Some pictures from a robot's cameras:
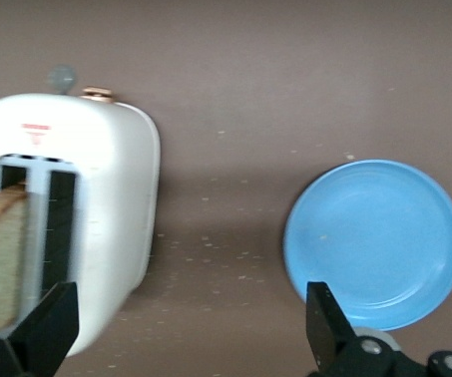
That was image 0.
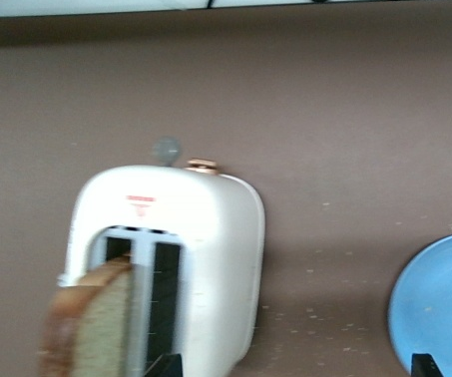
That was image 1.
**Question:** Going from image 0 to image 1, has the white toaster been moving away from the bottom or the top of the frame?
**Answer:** The top.

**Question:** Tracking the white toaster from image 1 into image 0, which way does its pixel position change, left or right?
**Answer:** Left.

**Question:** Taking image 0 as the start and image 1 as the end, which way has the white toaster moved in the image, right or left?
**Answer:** Right.

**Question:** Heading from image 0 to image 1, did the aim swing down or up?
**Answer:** Up.

